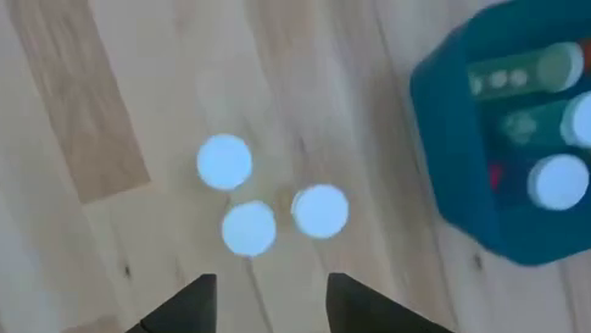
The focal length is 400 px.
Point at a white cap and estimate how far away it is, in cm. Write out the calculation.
Pixel: (559, 171)
Edge pixels: (558, 155), (558, 210)
Size in pixels = 210 - 155 = 55 px
Real size ≈ 2.7 cm
Distance from the camera = focal length * real size / size in pixels = 400 * 2.7 / 55 = 19.6 cm
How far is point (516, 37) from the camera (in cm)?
23.8
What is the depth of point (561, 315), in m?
0.27
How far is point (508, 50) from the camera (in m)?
0.24
